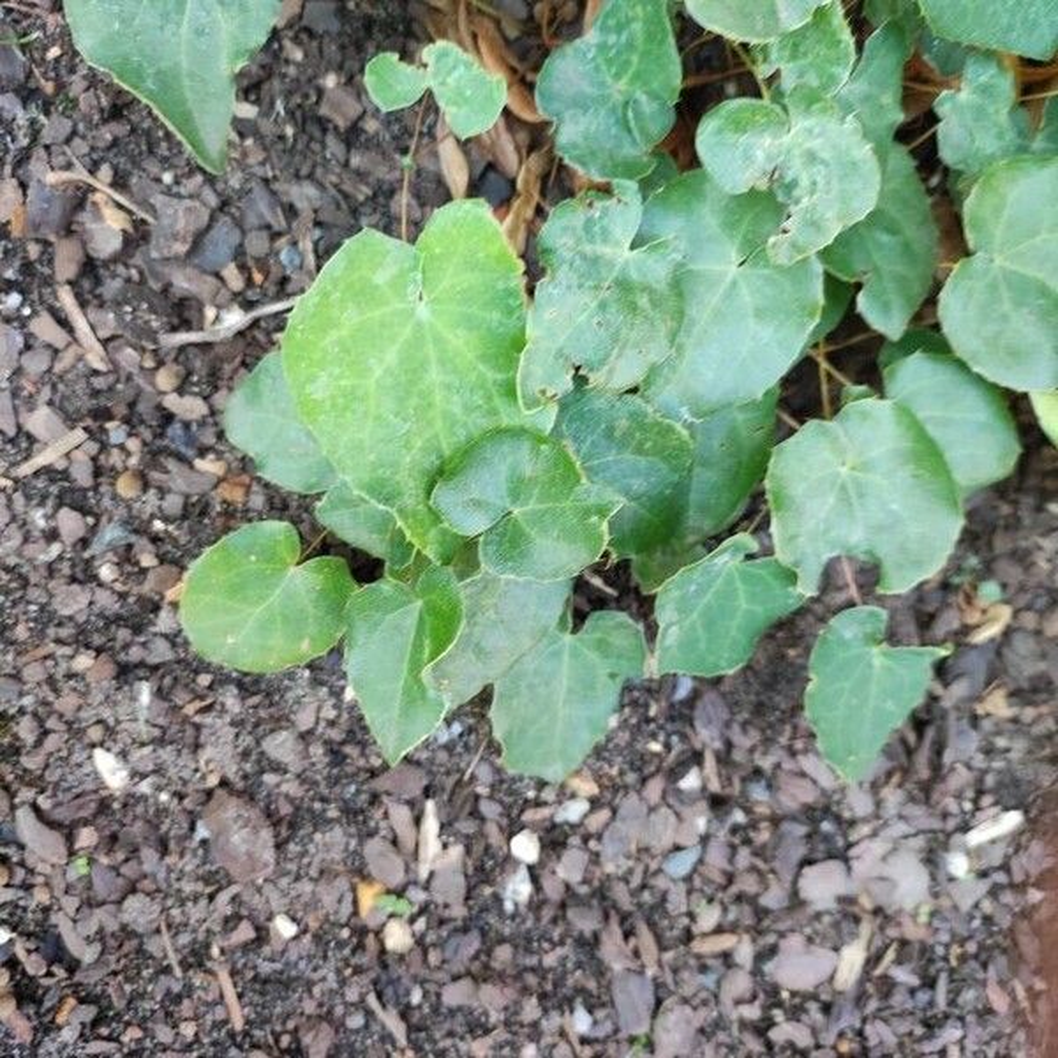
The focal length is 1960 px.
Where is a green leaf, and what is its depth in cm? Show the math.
Pixel: (409, 360)
Opposite edges: (378, 505), (448, 205)
Size in pixels = sqrt((448 - 378)^2 + (505 - 205)^2) = 308 px
True size ≈ 6.5 cm
Depth = focal length * true size / size in pixels = 1960 * 6.5 / 308 = 41.4 cm
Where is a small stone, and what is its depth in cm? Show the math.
Pixel: (240, 836)
Opposite edges: (216, 792), (261, 877)
Size in pixels = sqrt((261 - 216)^2 + (877 - 792)^2) = 96 px
True size ≈ 2.4 cm
Depth = focal length * true size / size in pixels = 1960 * 2.4 / 96 = 49.0 cm
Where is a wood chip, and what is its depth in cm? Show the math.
Pixel: (81, 328)
Opposite edges: (59, 284), (103, 369)
Size in pixels = sqrt((103 - 59)^2 + (369 - 284)^2) = 96 px
True size ≈ 2.3 cm
Depth = focal length * true size / size in pixels = 1960 * 2.3 / 96 = 47.0 cm
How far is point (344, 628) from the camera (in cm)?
47.7
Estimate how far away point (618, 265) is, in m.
0.436
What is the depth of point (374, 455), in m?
0.418
